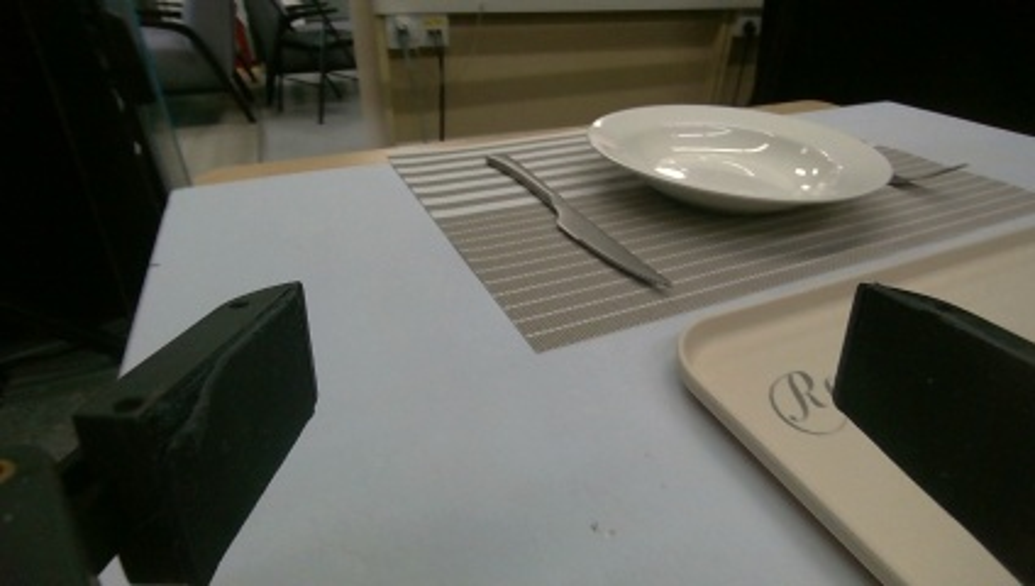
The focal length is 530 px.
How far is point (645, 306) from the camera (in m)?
0.28
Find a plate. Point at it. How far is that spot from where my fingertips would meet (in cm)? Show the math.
Where the fingertips would meet: pixel (564, 302), depth ≈ 11.2 cm
Plate: pixel (738, 159), depth ≈ 44.8 cm
Ahead = object depth − fingertip depth = 44.8 − 11.2 = 33.6 cm
Right of the fingertips ≈ 17.8 cm
Down from the fingertips ≈ -11.5 cm
Distance = √(ahead² + right² + down²) = √(33.6² + 17.8² + (-11.5)²) = 39.7 cm
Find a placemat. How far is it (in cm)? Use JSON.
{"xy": [723, 255], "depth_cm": 32.5}
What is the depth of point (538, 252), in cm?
32.1
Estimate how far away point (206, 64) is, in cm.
280.2
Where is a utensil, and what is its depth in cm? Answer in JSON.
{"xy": [945, 169], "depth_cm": 46.6}
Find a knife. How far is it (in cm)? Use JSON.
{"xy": [577, 225], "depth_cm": 34.8}
